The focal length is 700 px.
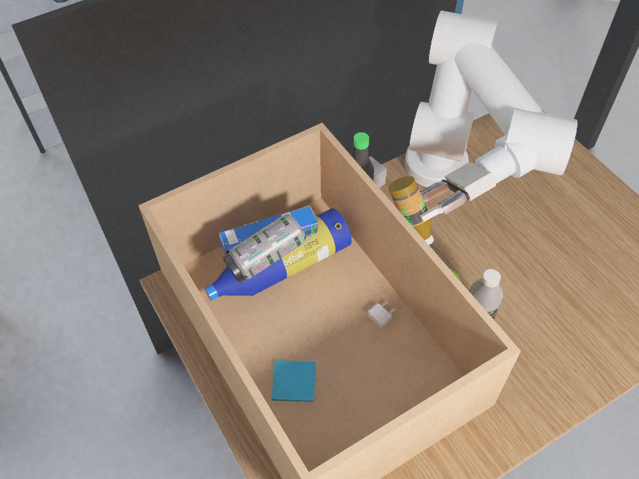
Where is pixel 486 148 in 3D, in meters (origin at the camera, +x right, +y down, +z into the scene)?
(0.398, -0.217, 1.671)

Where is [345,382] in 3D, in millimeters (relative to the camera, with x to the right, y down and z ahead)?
(49, 270, 1324)

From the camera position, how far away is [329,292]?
143.9 centimetres

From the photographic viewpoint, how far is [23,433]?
86.28 inches

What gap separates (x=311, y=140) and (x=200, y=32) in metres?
0.348

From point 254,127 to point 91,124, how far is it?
43.3 cm

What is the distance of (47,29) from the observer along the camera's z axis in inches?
51.51

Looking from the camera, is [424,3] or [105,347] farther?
[105,347]

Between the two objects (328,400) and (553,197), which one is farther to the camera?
(553,197)

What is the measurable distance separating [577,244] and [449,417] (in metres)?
0.551

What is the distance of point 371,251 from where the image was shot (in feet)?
4.776

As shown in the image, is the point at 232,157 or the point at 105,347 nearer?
the point at 232,157

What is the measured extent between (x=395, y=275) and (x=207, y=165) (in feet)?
2.152

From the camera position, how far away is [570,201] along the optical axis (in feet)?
5.164

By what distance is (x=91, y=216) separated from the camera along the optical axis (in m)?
2.686

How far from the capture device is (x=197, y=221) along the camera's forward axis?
1.405m

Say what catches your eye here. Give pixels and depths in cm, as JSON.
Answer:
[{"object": "bottle", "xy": [411, 205], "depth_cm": 129.7}, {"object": "charger", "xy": [380, 314], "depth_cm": 138.8}, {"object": "jar", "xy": [264, 247], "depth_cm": 129.7}, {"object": "tile", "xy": [293, 381], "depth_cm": 132.0}]

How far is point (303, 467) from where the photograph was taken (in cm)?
101.5
